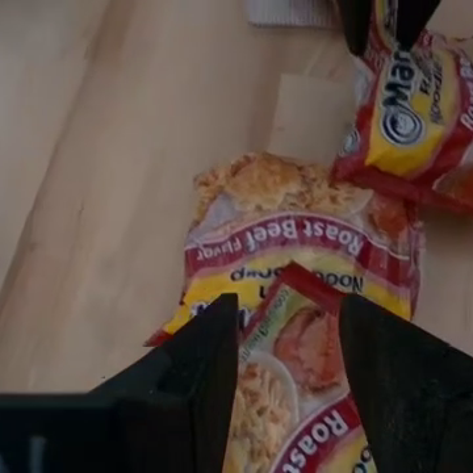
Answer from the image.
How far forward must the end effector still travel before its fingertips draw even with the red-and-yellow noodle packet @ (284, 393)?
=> In the pointing direction, the distance still to close between the jaws and the red-and-yellow noodle packet @ (284, 393) is 5.5 cm.
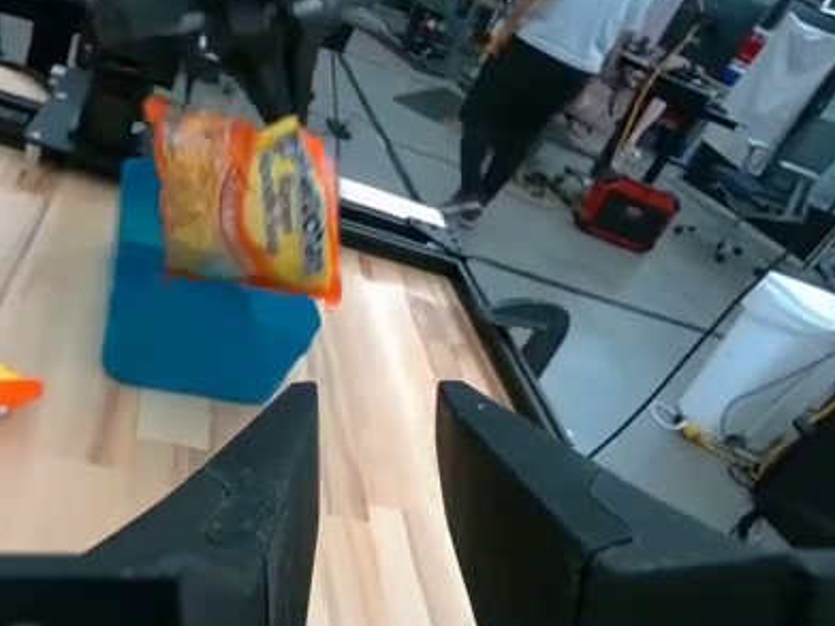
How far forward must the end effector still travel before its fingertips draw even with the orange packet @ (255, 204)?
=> In the pointing direction, the distance still to close between the jaws and the orange packet @ (255, 204) is 24.4 cm.
